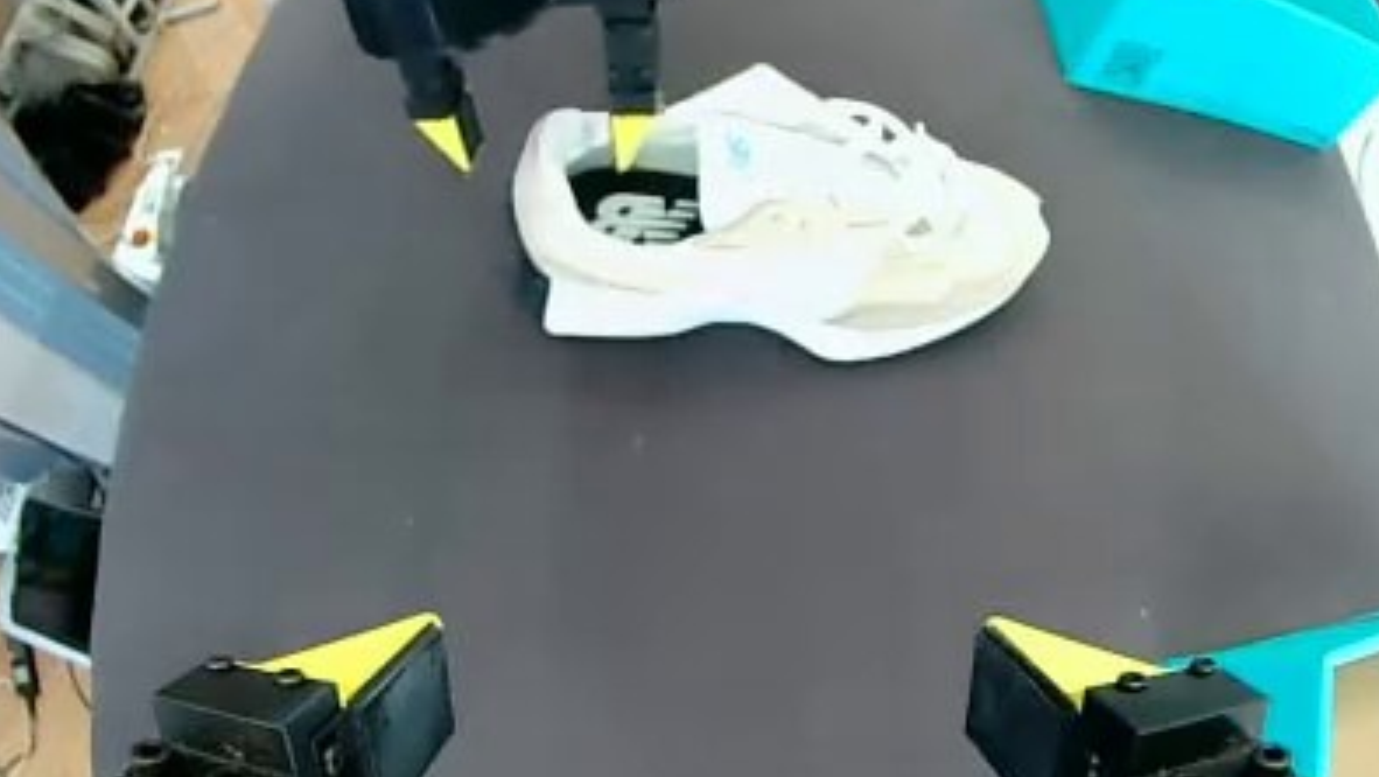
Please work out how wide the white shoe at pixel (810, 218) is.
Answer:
I'd put it at 12.6 centimetres.
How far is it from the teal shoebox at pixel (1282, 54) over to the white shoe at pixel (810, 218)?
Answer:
Approximately 42.6 centimetres.
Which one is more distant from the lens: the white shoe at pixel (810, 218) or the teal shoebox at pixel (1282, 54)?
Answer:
The teal shoebox sits farther back.
